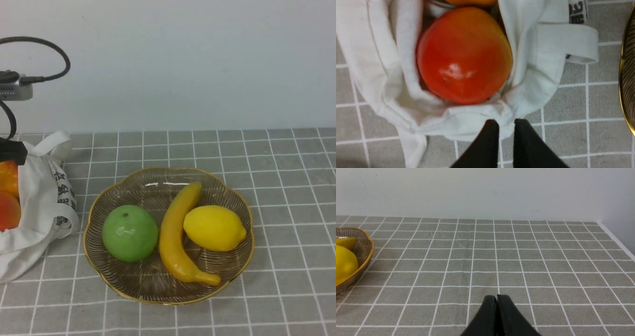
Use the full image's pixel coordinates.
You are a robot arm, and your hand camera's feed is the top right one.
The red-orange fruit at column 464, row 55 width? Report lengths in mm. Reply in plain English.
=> The width across the red-orange fruit at column 464, row 55 works out to 67 millimetres.
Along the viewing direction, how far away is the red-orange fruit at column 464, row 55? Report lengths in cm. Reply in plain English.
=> Measured from the camera, the red-orange fruit at column 464, row 55 is 16 centimetres away.
